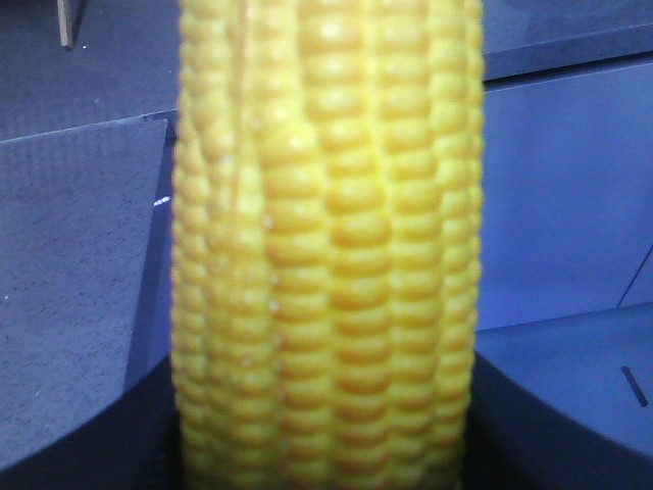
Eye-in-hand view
If I'm looking through this camera, how far away is pixel (19, 189) (metres)? Format: JSON
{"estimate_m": 0.555}

Farther one, pixel (333, 119) or pixel (631, 154)? Format: JSON
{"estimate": "pixel (631, 154)"}

Distance of pixel (598, 301) from the lens (metres)? Format: JSON
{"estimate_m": 1.153}

Order the corn at (327, 265) and pixel (148, 59) by distance to the camera: which is closest? Format: JSON
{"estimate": "corn at (327, 265)"}

What's the 3D distance the corn at (327, 265) to pixel (449, 466) (metres)? Format: JSON
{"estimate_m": 0.041}

